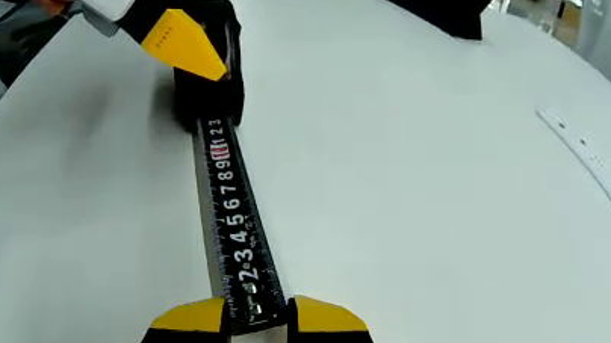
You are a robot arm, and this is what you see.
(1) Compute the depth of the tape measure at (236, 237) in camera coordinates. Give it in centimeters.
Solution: ~13.6 centimeters
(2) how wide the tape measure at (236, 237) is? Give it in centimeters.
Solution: ~2.5 centimeters
